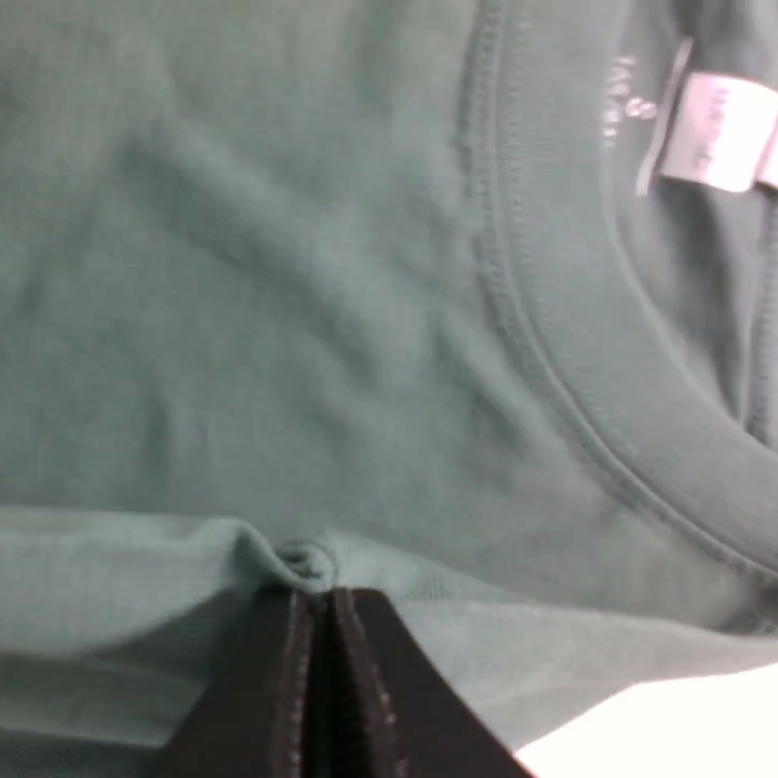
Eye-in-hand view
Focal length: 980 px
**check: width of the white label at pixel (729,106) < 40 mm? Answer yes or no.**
Yes.

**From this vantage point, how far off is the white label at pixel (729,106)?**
Around 188 mm.

